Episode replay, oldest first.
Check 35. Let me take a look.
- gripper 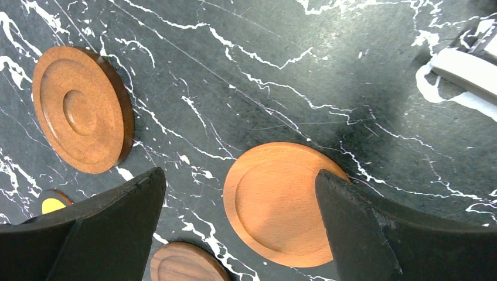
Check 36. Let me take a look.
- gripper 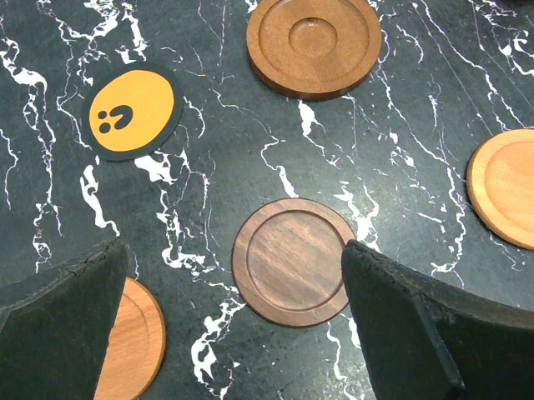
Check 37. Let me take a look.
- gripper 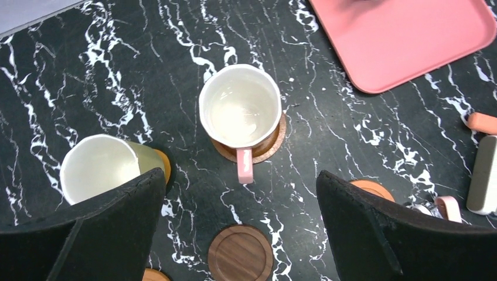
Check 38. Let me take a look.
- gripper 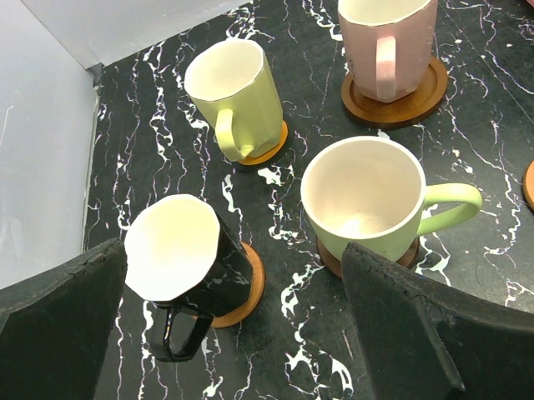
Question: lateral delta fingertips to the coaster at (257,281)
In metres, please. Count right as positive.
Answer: +0.020

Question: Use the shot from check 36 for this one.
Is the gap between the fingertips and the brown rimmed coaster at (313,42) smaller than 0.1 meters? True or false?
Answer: false

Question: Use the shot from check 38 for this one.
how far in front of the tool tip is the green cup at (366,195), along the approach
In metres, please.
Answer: 0.116

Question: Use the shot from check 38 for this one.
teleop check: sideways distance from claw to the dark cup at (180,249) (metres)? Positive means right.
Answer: -0.041

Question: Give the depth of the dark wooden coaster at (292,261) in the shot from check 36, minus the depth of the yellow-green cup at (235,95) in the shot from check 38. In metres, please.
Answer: -0.078

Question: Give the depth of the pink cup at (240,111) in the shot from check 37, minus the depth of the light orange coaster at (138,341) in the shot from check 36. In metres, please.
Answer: 0.036

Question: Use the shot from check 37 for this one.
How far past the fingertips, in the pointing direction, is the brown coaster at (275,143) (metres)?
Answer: 0.143

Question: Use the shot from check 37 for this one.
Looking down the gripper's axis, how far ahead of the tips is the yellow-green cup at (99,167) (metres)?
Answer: 0.065

